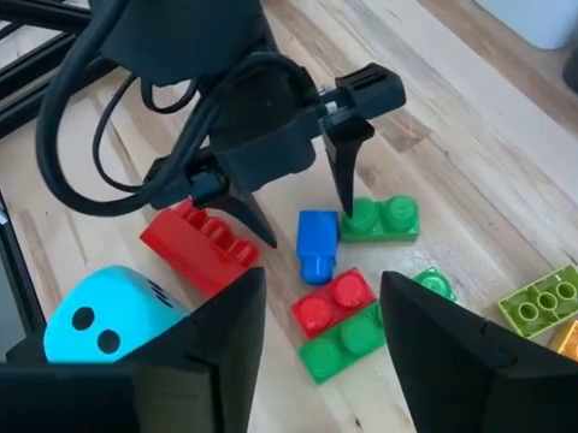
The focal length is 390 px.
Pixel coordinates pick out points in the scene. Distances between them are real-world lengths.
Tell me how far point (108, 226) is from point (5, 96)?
0.230 meters

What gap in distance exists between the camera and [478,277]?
1.044ft

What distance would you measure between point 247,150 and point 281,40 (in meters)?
0.293

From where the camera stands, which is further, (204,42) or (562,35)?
(562,35)

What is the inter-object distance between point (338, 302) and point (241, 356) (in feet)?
0.742

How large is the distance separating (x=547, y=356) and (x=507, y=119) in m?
0.361

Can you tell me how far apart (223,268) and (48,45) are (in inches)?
14.56

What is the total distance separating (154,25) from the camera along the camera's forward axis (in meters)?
0.148

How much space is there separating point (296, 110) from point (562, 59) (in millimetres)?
333

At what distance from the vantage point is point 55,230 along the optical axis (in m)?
0.396

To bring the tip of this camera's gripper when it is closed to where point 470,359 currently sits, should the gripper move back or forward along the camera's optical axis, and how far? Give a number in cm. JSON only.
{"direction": "back", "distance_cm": 4.7}

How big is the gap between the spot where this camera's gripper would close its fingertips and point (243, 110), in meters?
0.126

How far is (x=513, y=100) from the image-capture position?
0.369 m

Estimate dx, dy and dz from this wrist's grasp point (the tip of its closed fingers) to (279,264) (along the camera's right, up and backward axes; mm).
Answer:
(-18, -23, -238)

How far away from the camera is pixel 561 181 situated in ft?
1.099

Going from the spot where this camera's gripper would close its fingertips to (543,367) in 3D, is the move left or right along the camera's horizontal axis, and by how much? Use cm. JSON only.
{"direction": "right", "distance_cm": 2.7}

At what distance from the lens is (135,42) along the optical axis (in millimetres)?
150

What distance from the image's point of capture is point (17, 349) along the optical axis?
34.7 centimetres

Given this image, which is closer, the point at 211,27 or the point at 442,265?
the point at 211,27

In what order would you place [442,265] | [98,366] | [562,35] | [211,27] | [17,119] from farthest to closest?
[17,119] → [562,35] → [442,265] → [211,27] → [98,366]

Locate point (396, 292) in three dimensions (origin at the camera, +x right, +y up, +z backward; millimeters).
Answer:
(25, -18, -91)

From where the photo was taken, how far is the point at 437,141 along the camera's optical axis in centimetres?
36.6

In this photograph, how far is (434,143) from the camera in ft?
1.200

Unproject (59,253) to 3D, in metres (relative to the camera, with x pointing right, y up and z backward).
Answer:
(-0.228, -0.037, -0.386)

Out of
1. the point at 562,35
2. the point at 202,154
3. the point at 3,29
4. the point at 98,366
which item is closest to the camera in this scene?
the point at 98,366

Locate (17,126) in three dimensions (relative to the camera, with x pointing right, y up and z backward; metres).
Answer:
(-0.316, 0.104, -0.451)

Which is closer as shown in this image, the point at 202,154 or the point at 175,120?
the point at 202,154
